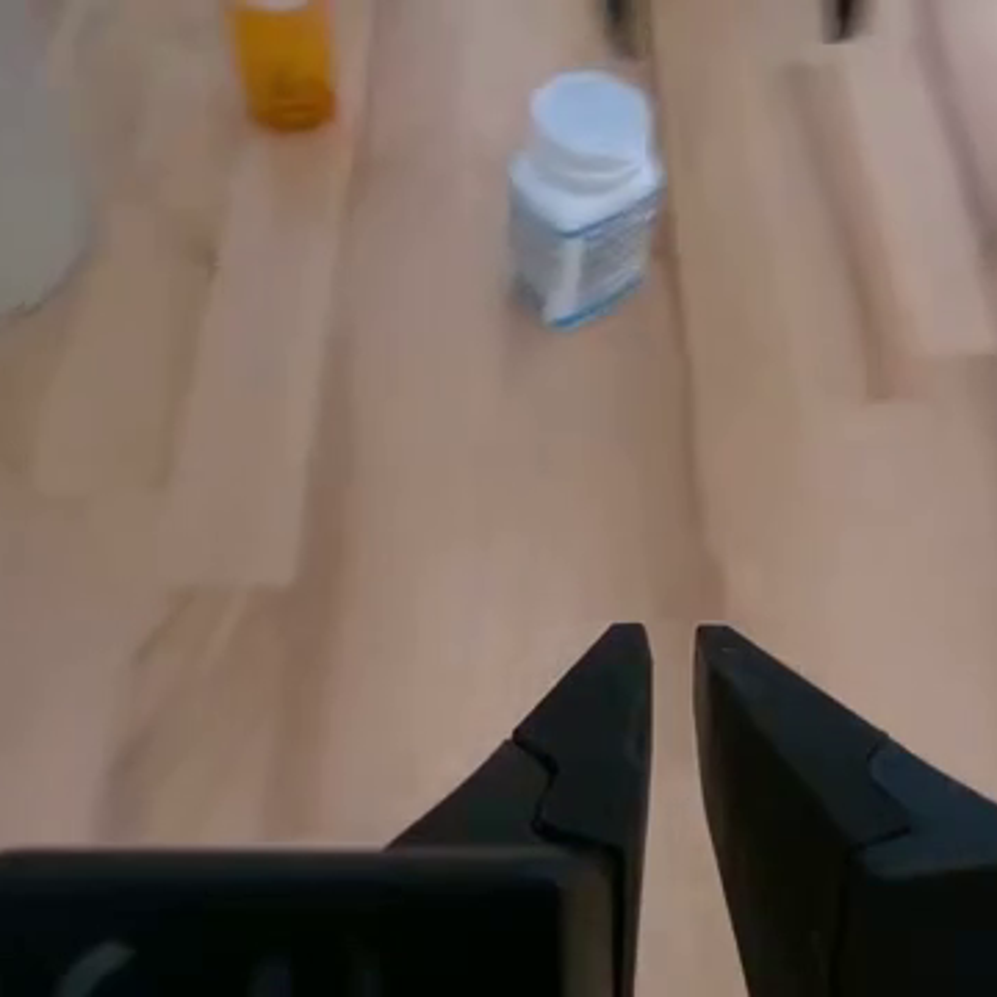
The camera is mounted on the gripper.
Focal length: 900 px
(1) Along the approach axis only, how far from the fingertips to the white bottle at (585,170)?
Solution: Estimated 21.3 centimeters.
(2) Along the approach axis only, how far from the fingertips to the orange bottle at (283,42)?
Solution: Estimated 30.0 centimeters.
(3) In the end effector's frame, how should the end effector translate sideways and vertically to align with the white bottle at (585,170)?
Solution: To line the gripper up with the white bottle at (585,170) in its own frame, it should move 1.4 centimeters to the left and 5.6 centimeters up.
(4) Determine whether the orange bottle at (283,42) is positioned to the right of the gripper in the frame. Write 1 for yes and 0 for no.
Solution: 0
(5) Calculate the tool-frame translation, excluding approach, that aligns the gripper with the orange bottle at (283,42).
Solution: Go 13.5 centimeters to the left and 10.4 centimeters up.
